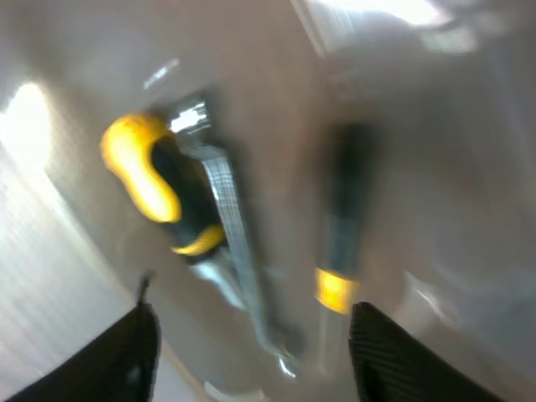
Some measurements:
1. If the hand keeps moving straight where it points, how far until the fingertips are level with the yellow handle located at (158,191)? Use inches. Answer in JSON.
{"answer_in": 3.6}
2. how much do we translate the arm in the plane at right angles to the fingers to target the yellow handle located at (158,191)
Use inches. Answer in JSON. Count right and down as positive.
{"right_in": -1.9, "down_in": 0.0}
